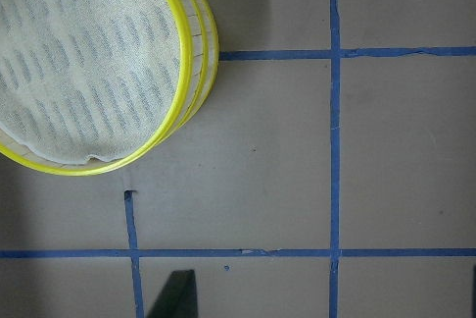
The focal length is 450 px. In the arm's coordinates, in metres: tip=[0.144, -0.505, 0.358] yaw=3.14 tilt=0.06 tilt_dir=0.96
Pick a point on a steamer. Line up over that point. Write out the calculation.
Steamer: at (80, 44)
Spot straight below the gripper: (320, 120)
Offset right in the image ≈ -0.218 m
Offset up in the image ≈ 0.087 m
Image right, in the arm's axes = (cos(yaw), sin(yaw)) = (cos(3.14), sin(3.14)) = (-1.000, 0.002)
Image up, in the arm's axes = (-sin(yaw), cos(yaw)) = (-0.002, -1.000)
Move = offset right × image right + offset up × image up = -0.218 × (-1.000, 0.002) + 0.087 × (-0.002, -1.000) = (0.218, -0.087) m
New position = tip + move = (0.144, -0.505) + (0.218, -0.087) = (0.362, -0.592) m
Length of the move = √(0.218² + (-0.087)²) = 0.235 m
Already lined up (within 0.02 m)? 0.235 ≥ 0.02, so no
